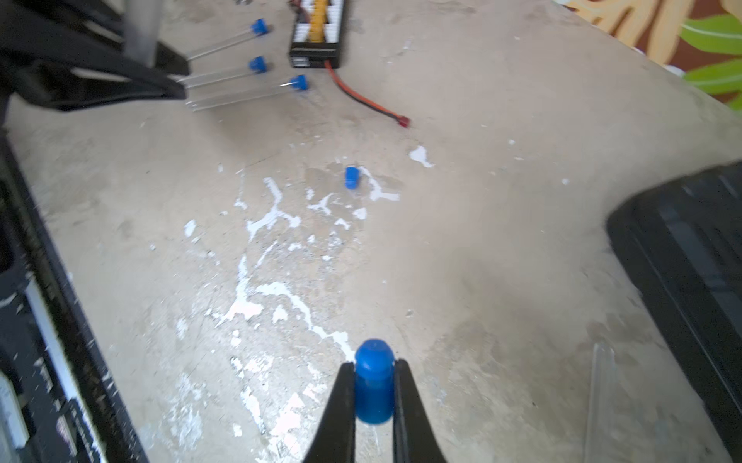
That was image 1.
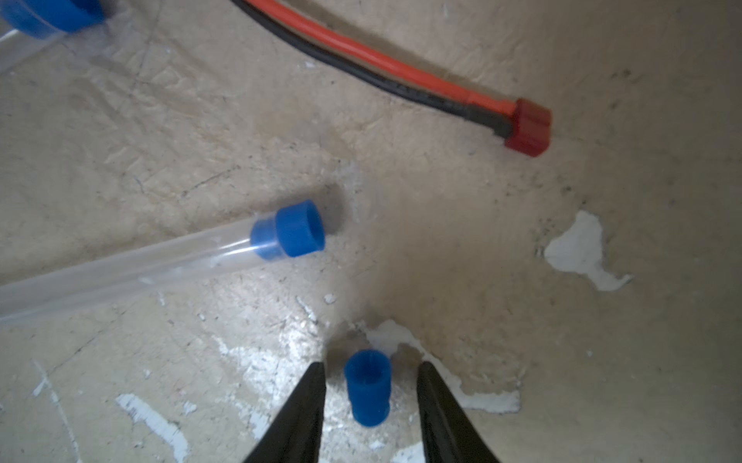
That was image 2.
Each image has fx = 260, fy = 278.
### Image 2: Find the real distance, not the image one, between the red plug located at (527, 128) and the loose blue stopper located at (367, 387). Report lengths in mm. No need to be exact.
A straight line from the red plug located at (527, 128) to the loose blue stopper located at (367, 387) would be 88mm long.

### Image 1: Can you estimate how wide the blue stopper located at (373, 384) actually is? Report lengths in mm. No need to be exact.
The true width of the blue stopper located at (373, 384) is 13mm.

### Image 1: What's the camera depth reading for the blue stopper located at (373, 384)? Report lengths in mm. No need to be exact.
The blue stopper located at (373, 384) has a depth from the camera of 84mm.

